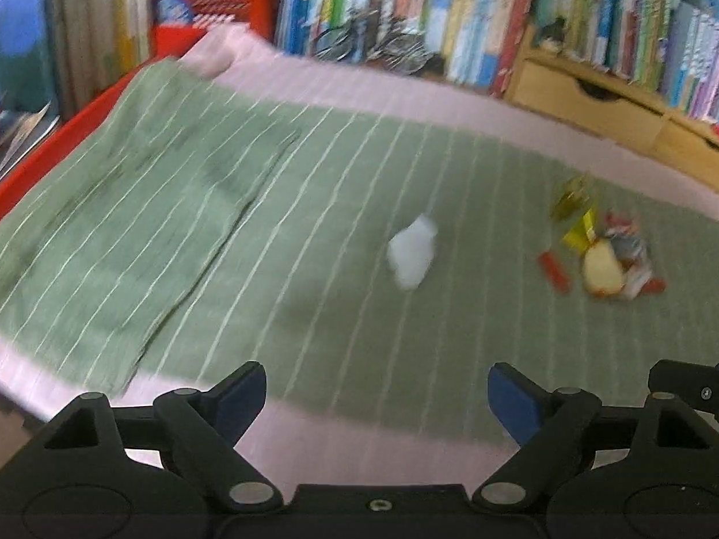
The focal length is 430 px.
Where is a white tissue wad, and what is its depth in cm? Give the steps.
Position in the image: (412, 253)
Endpoints: (394, 282), (428, 217)
Size in the image = sqrt((428 - 394)**2 + (282 - 217)**2) = 73 px
Physical size ~ 5.9 cm
Depth = focal length * physical size / size in the image = 430 * 5.9 / 73 = 34.8 cm
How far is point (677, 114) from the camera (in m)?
0.521
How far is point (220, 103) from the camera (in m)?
0.463
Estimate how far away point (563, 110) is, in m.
0.562
